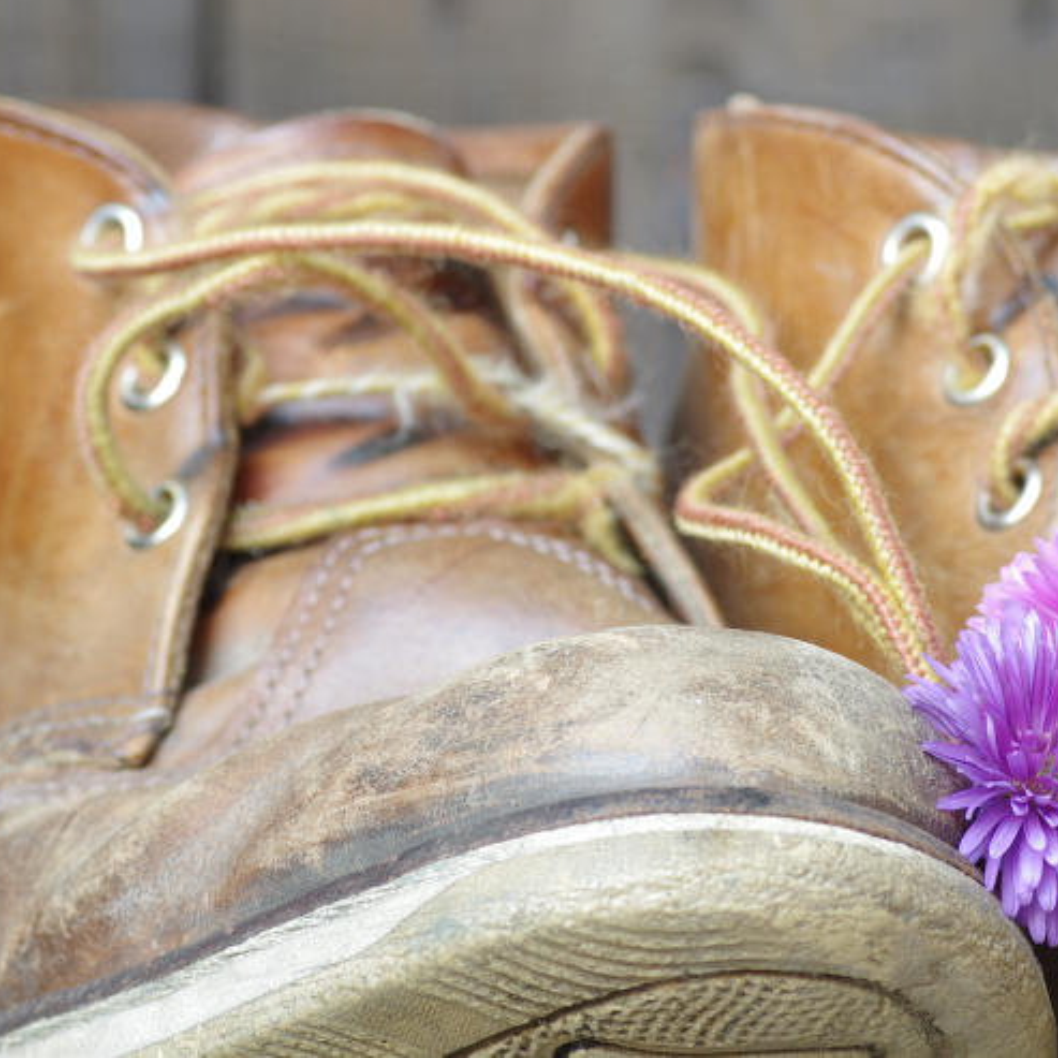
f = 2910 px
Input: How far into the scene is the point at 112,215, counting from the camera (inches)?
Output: 16.1
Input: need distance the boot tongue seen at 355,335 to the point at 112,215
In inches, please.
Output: 1.5
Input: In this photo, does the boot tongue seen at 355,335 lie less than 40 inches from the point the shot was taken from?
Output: Yes
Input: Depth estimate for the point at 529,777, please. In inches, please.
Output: 12.1
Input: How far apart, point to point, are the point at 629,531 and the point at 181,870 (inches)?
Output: 3.6
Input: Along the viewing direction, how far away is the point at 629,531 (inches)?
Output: 15.8
